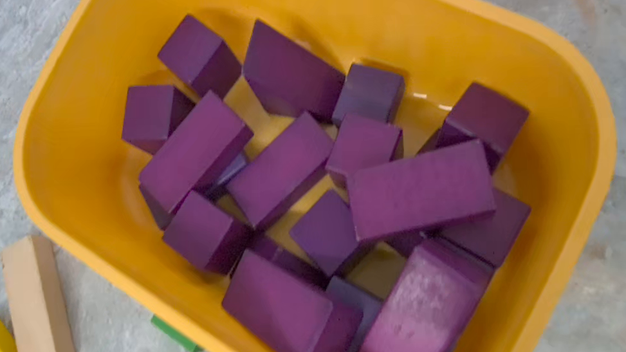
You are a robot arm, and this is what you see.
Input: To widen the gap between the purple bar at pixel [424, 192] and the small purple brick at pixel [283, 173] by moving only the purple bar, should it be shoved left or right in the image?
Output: right
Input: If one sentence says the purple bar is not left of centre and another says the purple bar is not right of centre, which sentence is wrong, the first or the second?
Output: the second
